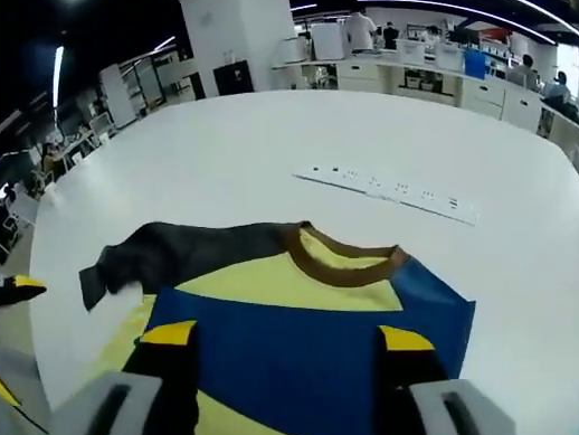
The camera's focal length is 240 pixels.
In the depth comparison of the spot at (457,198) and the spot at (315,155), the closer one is the spot at (457,198).
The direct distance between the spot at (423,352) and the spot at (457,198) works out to 307 millimetres.
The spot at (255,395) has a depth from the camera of 153 millimetres.
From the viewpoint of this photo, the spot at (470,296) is 183 millimetres away.
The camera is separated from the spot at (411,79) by 3526 millimetres.
